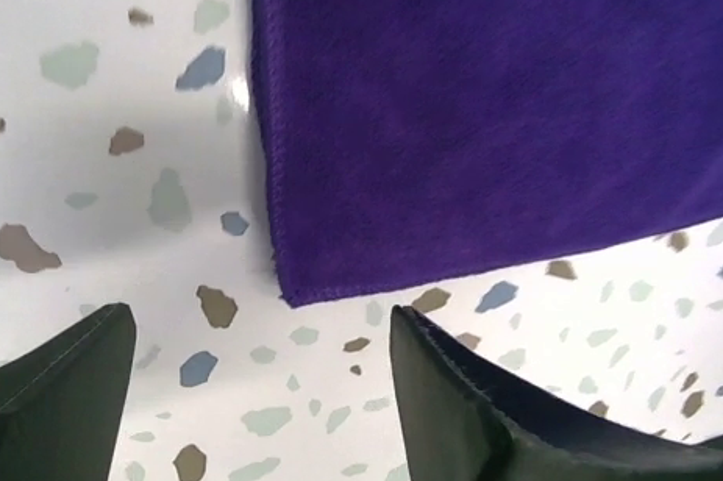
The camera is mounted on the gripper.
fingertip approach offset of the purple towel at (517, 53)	0.084 m.
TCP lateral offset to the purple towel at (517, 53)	Right: 0.080 m.
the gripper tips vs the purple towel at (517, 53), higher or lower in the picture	Lower.
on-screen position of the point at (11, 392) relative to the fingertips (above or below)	Below.
